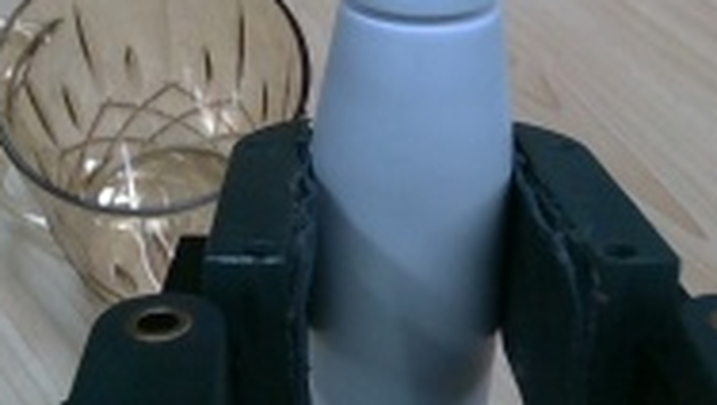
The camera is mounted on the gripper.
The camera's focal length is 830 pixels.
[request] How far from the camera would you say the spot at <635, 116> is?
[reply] Along the camera's viewing axis, the spot at <635, 116> is 32.9cm out.
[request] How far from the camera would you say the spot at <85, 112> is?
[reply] Along the camera's viewing axis, the spot at <85, 112> is 25.5cm out.
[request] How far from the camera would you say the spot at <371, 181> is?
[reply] Along the camera's viewing axis, the spot at <371, 181> is 8.9cm out.
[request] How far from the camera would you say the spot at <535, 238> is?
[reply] Along the camera's viewing axis, the spot at <535, 238> is 8.8cm out.
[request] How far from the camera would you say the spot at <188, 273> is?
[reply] Along the camera's viewing axis, the spot at <188, 273> is 8.4cm out.
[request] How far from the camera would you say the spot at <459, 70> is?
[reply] Along the camera's viewing axis, the spot at <459, 70> is 8.5cm out.
